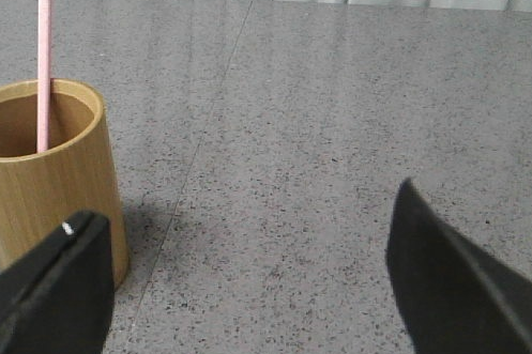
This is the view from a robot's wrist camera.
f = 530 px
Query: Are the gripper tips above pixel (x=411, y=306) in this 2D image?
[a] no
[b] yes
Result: [b] yes
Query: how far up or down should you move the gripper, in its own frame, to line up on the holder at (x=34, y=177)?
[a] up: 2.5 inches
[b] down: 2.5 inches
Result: [b] down: 2.5 inches
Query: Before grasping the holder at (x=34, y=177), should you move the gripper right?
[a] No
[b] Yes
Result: [a] No
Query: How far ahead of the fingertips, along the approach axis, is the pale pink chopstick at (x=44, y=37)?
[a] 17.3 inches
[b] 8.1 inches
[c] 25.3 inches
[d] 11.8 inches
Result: [b] 8.1 inches
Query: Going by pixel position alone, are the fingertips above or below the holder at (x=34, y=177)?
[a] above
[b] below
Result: [b] below
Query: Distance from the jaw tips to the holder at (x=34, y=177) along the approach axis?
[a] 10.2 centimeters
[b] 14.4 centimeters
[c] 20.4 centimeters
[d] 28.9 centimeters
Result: [b] 14.4 centimeters
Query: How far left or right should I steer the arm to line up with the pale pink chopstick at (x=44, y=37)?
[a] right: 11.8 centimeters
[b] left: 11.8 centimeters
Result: [b] left: 11.8 centimeters
